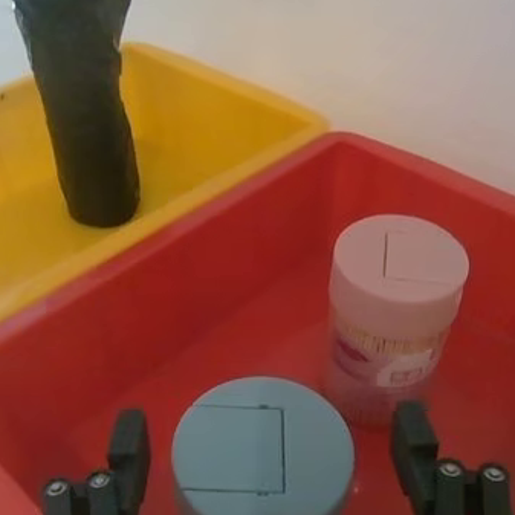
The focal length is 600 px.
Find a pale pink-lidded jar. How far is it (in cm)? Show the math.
Pixel: (395, 312)
Endpoints: (329, 315), (456, 315)
Apparent size = 456 - 329 = 127 px
Physical size ≈ 4.6 cm
Depth = focal length * physical size / apparent size = 600 * 4.6 / 127 = 21.7 cm
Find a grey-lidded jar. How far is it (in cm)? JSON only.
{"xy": [260, 457], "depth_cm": 16.3}
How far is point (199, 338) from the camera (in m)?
0.299
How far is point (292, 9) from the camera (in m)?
0.380
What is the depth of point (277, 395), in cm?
17.6
